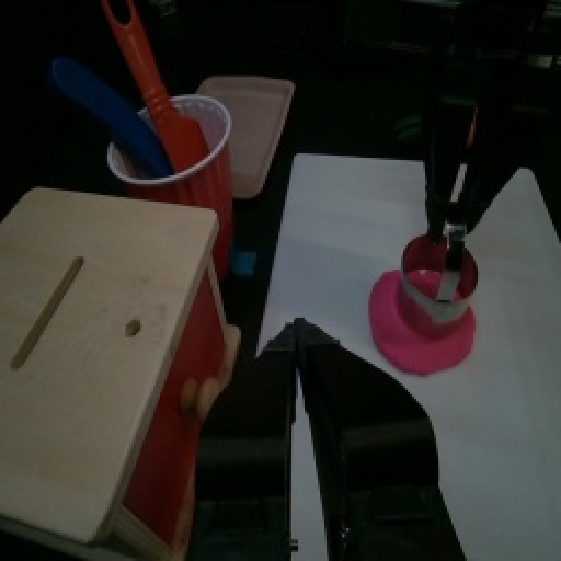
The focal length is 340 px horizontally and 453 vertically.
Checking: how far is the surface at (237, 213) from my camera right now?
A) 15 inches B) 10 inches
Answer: A
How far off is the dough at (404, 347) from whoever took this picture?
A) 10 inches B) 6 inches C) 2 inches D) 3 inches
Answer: A
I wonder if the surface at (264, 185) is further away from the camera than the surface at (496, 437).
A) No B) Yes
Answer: B
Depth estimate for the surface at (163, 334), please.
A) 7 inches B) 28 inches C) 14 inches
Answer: A
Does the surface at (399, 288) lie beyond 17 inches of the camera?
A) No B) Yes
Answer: A
